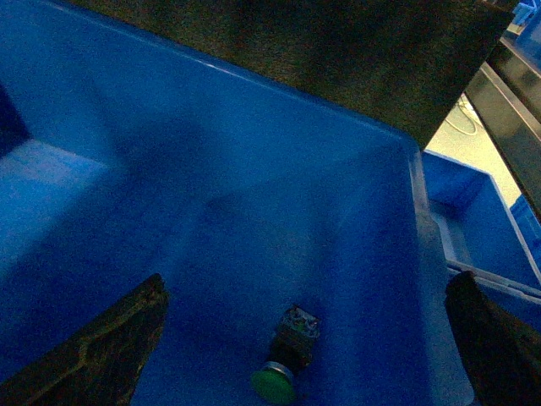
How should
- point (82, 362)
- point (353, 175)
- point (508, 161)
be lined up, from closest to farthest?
point (82, 362), point (353, 175), point (508, 161)

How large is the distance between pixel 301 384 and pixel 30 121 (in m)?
0.403

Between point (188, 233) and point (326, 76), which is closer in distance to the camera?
point (326, 76)

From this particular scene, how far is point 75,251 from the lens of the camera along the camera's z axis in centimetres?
31.7

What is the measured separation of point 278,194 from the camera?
0.371 m

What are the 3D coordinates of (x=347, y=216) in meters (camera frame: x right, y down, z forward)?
(0.075, 0.010, 0.358)

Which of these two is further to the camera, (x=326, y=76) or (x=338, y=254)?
(x=338, y=254)

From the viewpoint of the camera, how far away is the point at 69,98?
1.138 feet

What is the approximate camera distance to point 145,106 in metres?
0.332

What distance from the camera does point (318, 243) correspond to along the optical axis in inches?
15.43

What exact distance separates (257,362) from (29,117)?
1.195ft

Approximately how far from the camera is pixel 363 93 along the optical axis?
0.298 metres

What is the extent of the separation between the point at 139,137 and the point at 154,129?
24mm

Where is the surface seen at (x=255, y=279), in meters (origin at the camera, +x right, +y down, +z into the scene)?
(-0.022, 0.074, 0.347)

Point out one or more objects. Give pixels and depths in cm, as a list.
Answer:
- green button [286,359]: 27.2 cm

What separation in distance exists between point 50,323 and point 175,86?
227 mm

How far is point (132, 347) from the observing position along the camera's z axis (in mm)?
78

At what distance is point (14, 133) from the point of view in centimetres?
39.2
